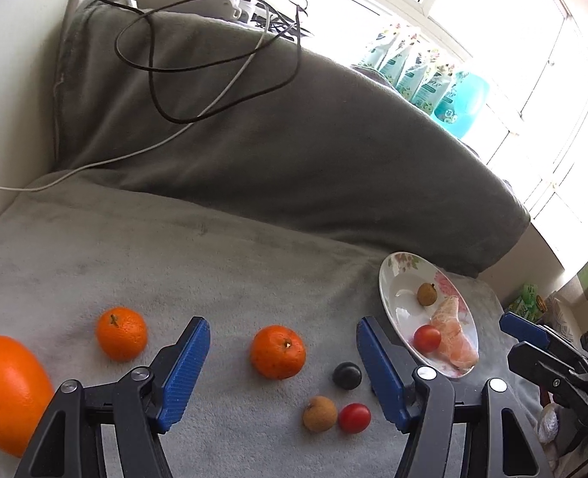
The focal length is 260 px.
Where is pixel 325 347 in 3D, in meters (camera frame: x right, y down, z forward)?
(0.028, 0.094, 0.217)

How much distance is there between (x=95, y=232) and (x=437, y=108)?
2.716 feet

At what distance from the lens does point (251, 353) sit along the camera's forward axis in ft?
0.572

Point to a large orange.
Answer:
(7, 392)

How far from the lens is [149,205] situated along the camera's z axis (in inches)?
9.47

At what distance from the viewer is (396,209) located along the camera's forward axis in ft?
1.158

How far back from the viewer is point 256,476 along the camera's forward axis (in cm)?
11.7

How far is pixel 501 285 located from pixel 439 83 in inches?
23.40

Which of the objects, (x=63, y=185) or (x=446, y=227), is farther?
(x=446, y=227)

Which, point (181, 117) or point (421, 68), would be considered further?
point (421, 68)

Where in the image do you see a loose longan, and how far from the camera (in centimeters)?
(320,413), 15.3 centimeters

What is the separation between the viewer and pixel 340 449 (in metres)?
0.151

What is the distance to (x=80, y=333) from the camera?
131 mm

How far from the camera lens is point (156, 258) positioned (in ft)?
0.674

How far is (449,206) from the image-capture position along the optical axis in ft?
1.172

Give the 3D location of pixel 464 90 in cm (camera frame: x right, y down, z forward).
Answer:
(46.8, -41.1, 52.6)

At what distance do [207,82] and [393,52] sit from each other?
56.2 centimetres

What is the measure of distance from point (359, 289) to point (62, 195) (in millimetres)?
343
